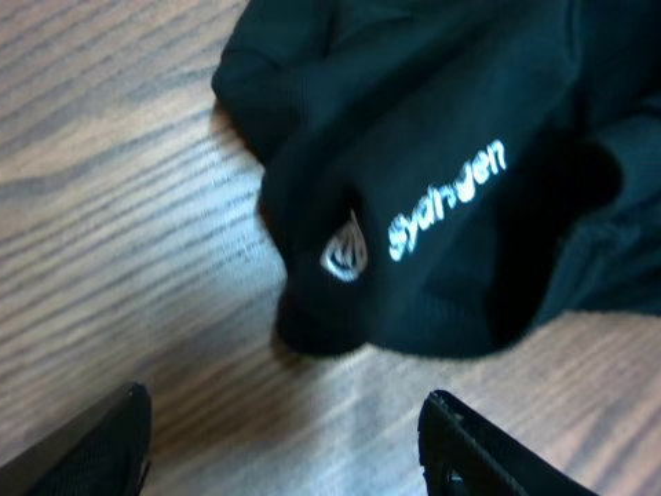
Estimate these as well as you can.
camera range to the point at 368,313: 99 millimetres
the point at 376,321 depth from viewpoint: 101 millimetres
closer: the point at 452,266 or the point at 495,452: the point at 495,452
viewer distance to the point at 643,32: 120 millimetres
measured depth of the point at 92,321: 120 millimetres
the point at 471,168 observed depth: 110 millimetres
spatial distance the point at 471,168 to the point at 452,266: 38 millimetres
